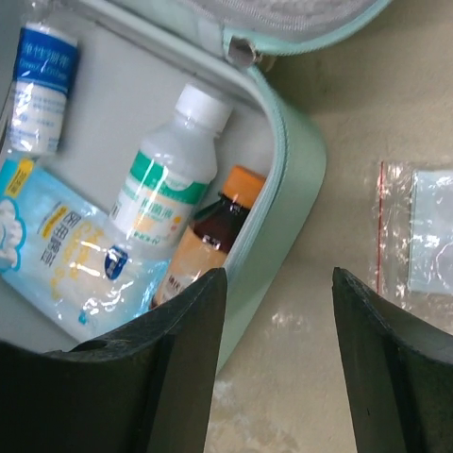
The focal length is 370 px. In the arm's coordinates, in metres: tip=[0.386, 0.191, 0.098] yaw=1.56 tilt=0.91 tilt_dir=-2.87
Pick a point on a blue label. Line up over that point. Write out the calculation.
Blue label: pixel (45, 60)
Spot straight below the gripper: (323, 259)
Offset right in the picture ≈ -0.170 m
Offset up in the picture ≈ 0.126 m
Picture right, in the arm's axes = (cos(yaw), sin(yaw)) = (cos(1.56), sin(1.56)) = (0.011, 1.000)
Picture up, in the arm's axes = (-sin(yaw), cos(yaw)) = (-1.000, 0.011)
Move = offset right × picture right + offset up × picture up = -0.170 × (0.011, 1.000) + 0.126 × (-1.000, 0.011) = (-0.128, -0.169) m
New position = tip + move = (0.386, 0.191) + (-0.128, -0.169) = (0.258, 0.022) m
Length of the move = √((-0.128)² + (-0.169)²) = 0.212 m
Lined up already (within 0.02 m)? 0.212 ≥ 0.02, so no
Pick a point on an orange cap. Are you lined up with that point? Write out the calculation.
Orange cap: pixel (243, 186)
Spot straight below the gripper: (323, 259)
Offset right in the picture ≈ -0.032 m
Offset up in the picture ≈ 0.042 m
Picture right, in the arm's axes = (cos(yaw), sin(yaw)) = (cos(1.56), sin(1.56)) = (0.011, 1.000)
Picture up, in the arm's axes = (-sin(yaw), cos(yaw)) = (-1.000, 0.011)
Move = offset right × picture right + offset up × picture up = -0.032 × (0.011, 1.000) + 0.042 × (-1.000, 0.011) = (-0.042, -0.032) m
New position = tip + move = (0.386, 0.191) + (-0.042, -0.032) = (0.344, 0.159) m
Length of the move = √((-0.042)² + (-0.032)²) = 0.053 m
Lined up (within 0.02 m)? 0.053 ≥ 0.02, so no
